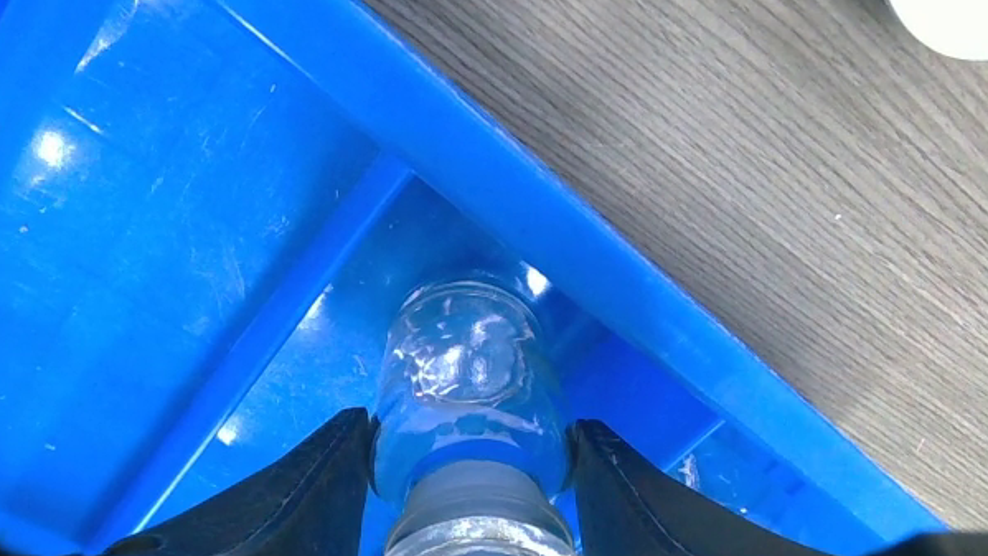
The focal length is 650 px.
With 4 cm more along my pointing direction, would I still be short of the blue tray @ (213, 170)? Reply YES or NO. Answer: YES.
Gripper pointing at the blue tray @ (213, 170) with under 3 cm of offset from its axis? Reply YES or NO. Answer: NO.
